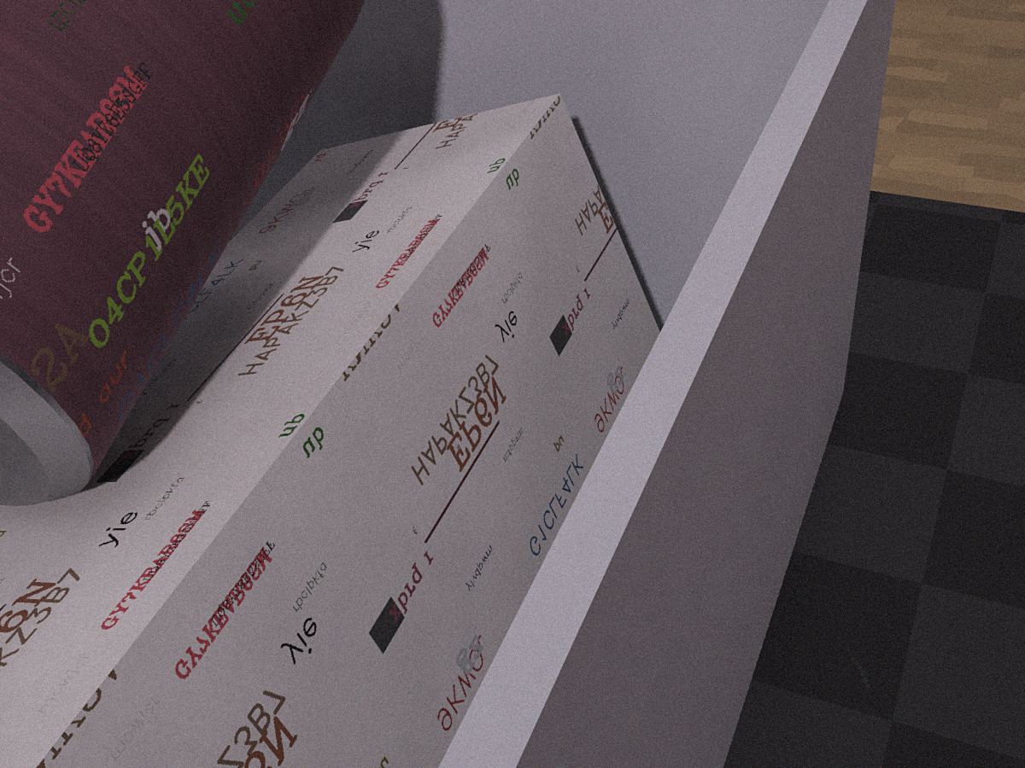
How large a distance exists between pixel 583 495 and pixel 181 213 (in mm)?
85

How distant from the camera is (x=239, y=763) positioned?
0.517ft

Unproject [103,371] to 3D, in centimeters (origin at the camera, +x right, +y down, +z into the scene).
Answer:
(-5.6, -0.2, 16.0)

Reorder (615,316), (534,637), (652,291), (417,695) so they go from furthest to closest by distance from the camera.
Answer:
(652,291)
(615,316)
(417,695)
(534,637)

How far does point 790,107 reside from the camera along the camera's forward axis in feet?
0.55

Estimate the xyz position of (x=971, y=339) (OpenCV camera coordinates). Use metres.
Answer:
(0.120, -0.012, 0.308)

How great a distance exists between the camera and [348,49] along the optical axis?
28.2cm

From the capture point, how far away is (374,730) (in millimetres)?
180

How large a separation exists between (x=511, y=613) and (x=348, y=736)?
46mm

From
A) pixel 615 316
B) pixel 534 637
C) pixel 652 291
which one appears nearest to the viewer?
pixel 534 637

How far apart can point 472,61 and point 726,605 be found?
14.5 centimetres

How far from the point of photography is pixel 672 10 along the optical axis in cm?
24.3

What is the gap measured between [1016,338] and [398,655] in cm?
20.0

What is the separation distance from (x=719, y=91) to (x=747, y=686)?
0.405ft

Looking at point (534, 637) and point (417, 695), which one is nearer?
point (534, 637)

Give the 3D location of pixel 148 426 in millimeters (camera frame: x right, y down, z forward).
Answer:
(-60, 7, 193)

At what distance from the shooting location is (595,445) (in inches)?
9.57

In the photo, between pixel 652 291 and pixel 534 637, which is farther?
pixel 652 291

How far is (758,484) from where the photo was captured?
7.44 inches

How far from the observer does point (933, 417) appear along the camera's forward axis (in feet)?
0.94

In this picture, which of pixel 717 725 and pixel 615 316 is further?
pixel 615 316

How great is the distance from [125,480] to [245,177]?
0.166ft

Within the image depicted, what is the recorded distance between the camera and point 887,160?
1499 millimetres
